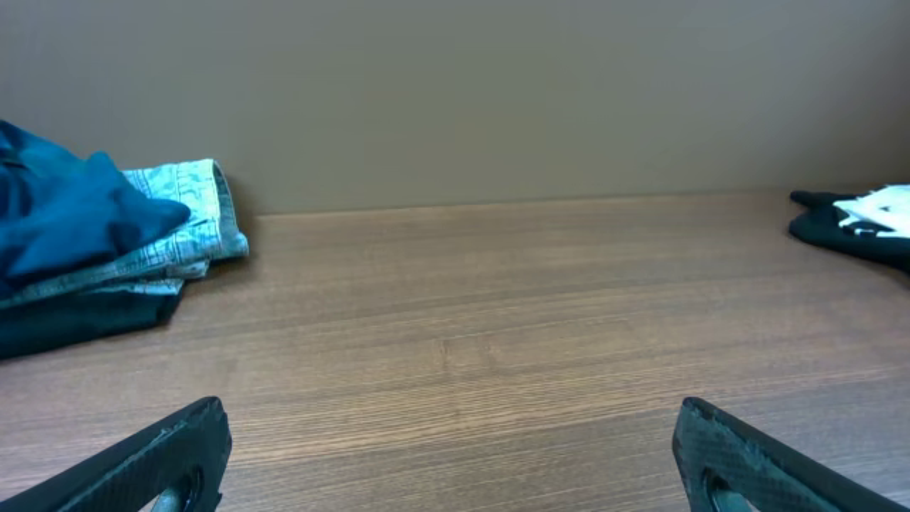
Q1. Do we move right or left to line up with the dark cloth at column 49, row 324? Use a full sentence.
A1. Aligning the TCP with the dark cloth at column 49, row 324 requires a shift to the left.

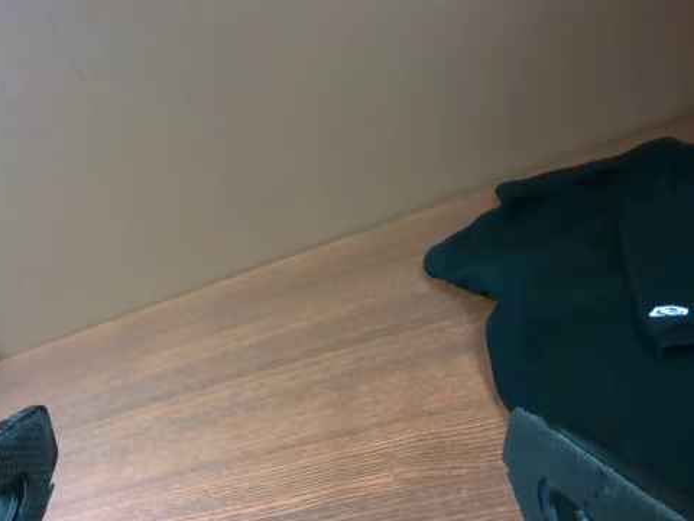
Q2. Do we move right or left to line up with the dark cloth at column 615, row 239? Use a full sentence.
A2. Aligning the TCP with the dark cloth at column 615, row 239 requires a shift to the right.

